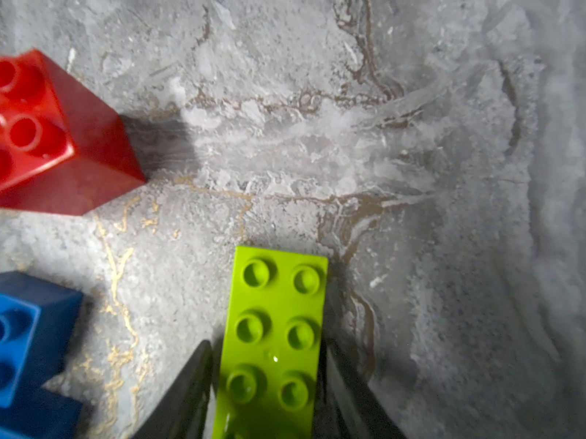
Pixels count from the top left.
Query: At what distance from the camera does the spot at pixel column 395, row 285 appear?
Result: 10.8 cm.
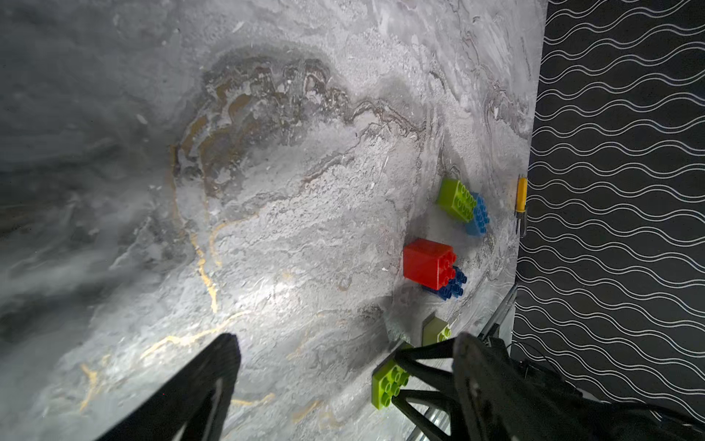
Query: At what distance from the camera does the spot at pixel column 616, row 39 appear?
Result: 53.6 cm.
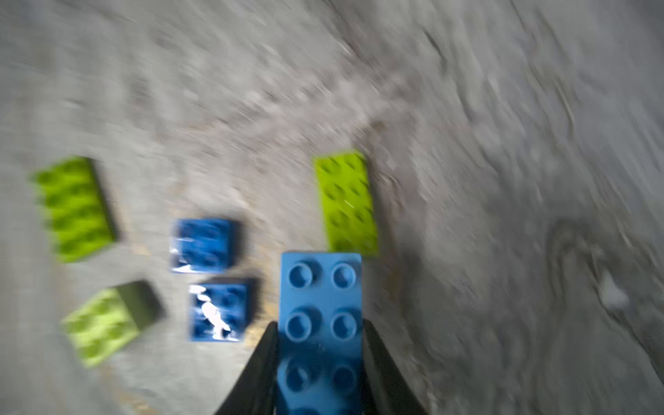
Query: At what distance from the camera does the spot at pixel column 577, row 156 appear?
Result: 18.2 cm.
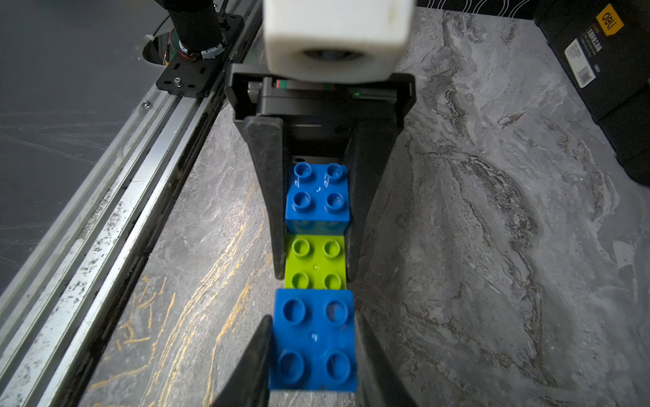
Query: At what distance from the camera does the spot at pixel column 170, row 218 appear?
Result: 23.8 cm.
